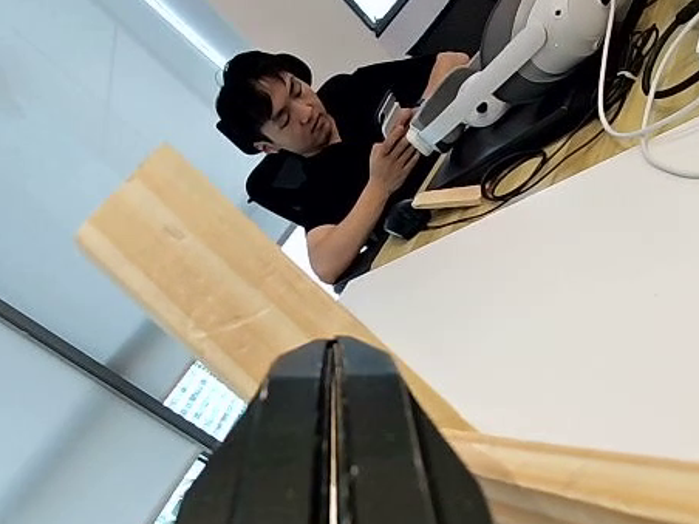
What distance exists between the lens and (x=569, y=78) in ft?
1.79

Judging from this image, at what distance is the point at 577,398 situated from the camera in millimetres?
258

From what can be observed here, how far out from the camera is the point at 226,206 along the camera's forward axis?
13.0cm

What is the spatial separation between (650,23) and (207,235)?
569 mm

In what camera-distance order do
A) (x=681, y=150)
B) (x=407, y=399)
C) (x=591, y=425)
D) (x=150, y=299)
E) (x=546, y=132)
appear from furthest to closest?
1. (x=546, y=132)
2. (x=681, y=150)
3. (x=591, y=425)
4. (x=150, y=299)
5. (x=407, y=399)

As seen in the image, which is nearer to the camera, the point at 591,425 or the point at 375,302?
the point at 591,425

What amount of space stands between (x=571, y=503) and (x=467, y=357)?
299mm

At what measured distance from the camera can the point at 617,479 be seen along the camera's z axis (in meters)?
0.07

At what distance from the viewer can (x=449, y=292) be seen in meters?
0.46

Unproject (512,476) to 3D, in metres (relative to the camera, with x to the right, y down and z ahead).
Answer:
(0.030, 0.039, 0.082)

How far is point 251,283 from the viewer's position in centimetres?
12.4

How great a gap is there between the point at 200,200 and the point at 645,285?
0.26 meters

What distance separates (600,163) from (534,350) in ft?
0.63

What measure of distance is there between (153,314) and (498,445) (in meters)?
0.09

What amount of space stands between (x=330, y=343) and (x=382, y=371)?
0.02m

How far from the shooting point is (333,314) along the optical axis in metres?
0.13

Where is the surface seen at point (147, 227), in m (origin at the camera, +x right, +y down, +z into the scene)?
(-0.052, -0.009, 0.122)

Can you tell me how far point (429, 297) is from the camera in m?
0.49

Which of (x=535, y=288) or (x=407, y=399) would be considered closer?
(x=407, y=399)

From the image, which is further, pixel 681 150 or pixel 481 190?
pixel 481 190

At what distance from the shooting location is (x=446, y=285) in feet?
1.57

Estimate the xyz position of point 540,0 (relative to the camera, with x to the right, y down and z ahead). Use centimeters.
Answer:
(19.4, -26.4, 52.7)

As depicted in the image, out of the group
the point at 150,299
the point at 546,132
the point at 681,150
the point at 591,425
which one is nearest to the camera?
the point at 150,299
